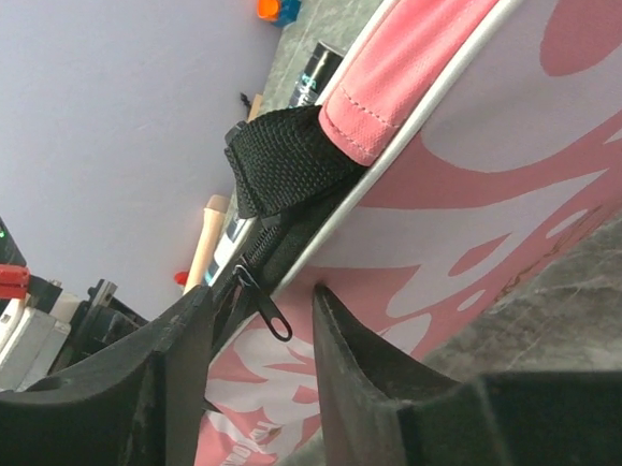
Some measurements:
Can you tell how far the spot at (x=449, y=231) is from the camera, in cm? Reply in plain English.
=> The estimated depth of the spot at (x=449, y=231) from the camera is 14.4 cm.
If I'm looking through this camera, how far away is the spot at (x=239, y=259), in cm? Reply in plain English.
=> In camera coordinates, the spot at (x=239, y=259) has a depth of 13.8 cm.
What is the true 3D distance from the spot at (x=449, y=231) to the spot at (x=509, y=108), in cm? Reply in plain English.
=> In the real scene, the spot at (x=449, y=231) and the spot at (x=509, y=108) are separated by 4.8 cm, point to point.
Which one is more in the foreground, the spot at (x=578, y=317) or the spot at (x=110, y=68)? Reply in plain English.
=> Out of the spot at (x=578, y=317) and the spot at (x=110, y=68), closest to the camera is the spot at (x=578, y=317).
I need to know if the spot at (x=509, y=108) is closer than 5.2 cm to the camera. (yes/no)
=> no
I need to know if the spot at (x=314, y=252) is closer than 20 cm to the camera. (yes/no)
=> yes
Guess how far the spot at (x=460, y=117) is from the lens. Give it in cm. Reply in plain English.
=> The scene depth at the spot at (x=460, y=117) is 9.9 cm.
